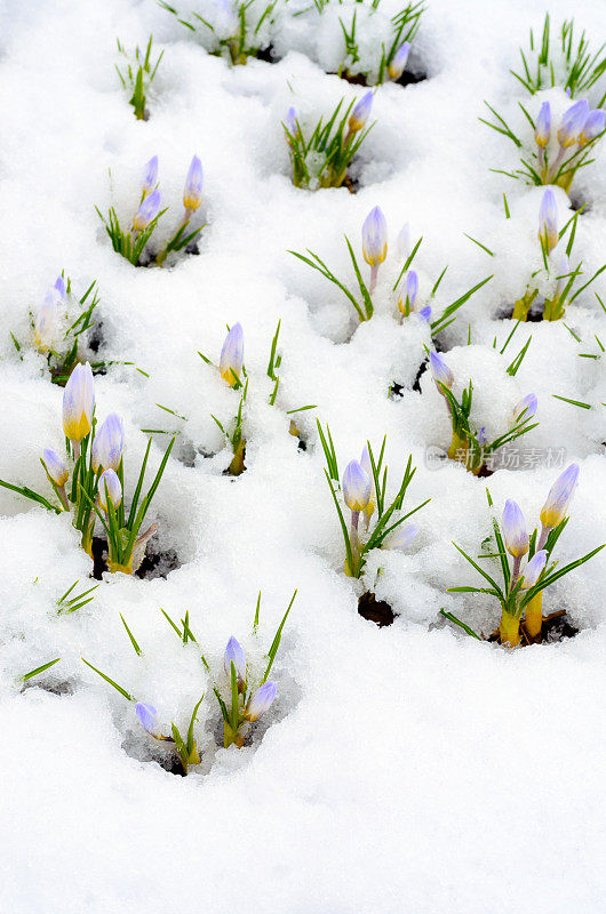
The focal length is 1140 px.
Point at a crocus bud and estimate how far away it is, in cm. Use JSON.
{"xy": [79, 402], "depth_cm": 54.0}
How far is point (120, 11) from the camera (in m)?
0.88
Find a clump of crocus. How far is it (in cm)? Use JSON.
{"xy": [527, 562], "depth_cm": 57.2}
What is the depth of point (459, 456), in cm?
63.8
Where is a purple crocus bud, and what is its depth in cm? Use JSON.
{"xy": [548, 221], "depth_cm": 68.5}
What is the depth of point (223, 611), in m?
0.56
